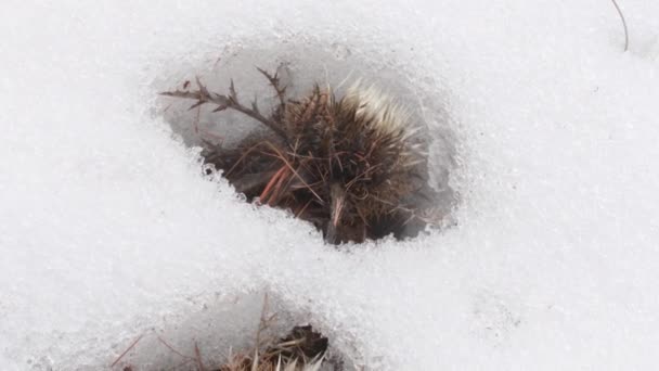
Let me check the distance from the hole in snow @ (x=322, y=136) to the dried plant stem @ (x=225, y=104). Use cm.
about 4 centimetres
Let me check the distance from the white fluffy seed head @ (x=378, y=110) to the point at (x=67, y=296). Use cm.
about 13 centimetres
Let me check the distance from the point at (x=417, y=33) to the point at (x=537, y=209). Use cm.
about 8 centimetres
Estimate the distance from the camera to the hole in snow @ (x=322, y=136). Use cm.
about 38 centimetres
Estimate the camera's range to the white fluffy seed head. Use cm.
about 38 centimetres
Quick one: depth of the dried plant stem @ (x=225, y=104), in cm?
about 37 centimetres
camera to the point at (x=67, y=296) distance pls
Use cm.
about 33 centimetres
